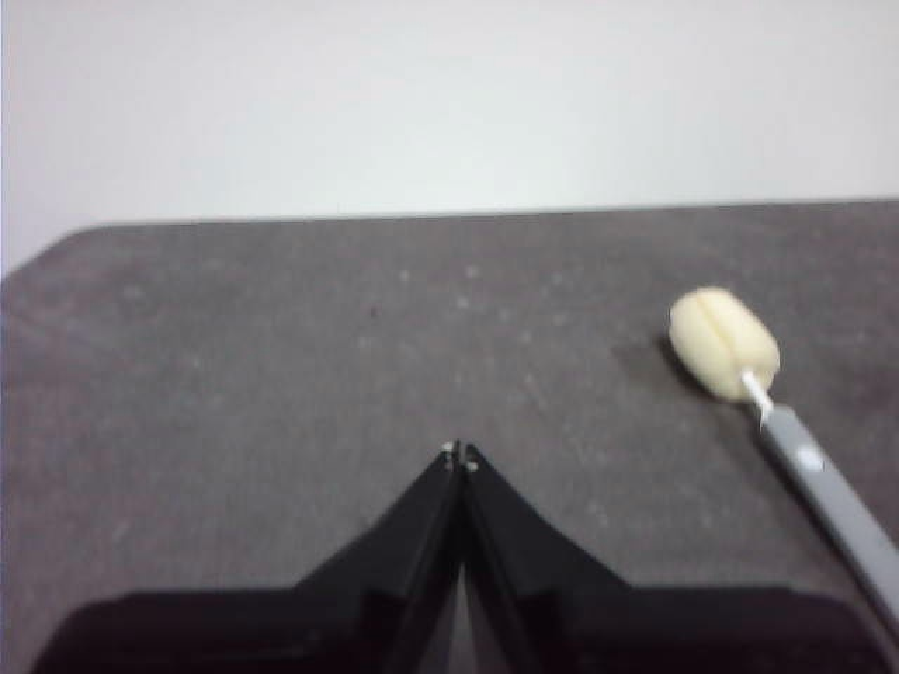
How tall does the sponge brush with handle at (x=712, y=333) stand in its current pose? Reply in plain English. Its top is 2.0 in up.
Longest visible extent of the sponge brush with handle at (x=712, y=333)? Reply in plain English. I make the sponge brush with handle at (x=712, y=333) about 3.1 in.
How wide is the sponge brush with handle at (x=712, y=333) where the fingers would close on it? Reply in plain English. 2.1 in, roughly.
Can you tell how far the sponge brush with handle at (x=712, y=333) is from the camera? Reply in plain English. The depth is 15.7 in.
